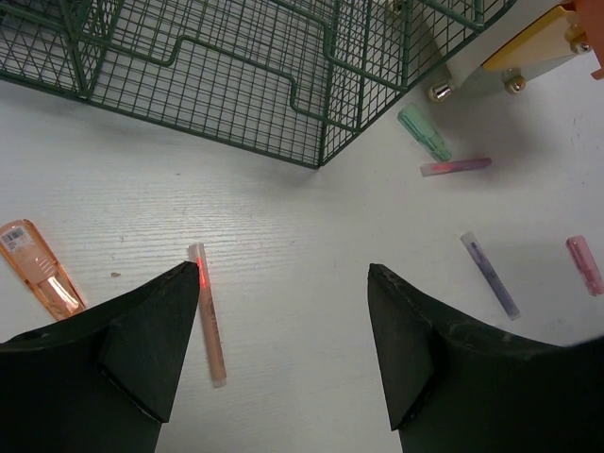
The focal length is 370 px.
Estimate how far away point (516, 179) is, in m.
0.509
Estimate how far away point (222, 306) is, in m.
0.322
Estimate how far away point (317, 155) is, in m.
0.394
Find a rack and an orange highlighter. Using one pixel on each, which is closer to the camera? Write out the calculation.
Rack: pixel (326, 89), depth ≈ 41.6 cm
Orange highlighter: pixel (195, 250), depth ≈ 32.1 cm
Comparison: 32.1 < 41.6
Closer: orange highlighter
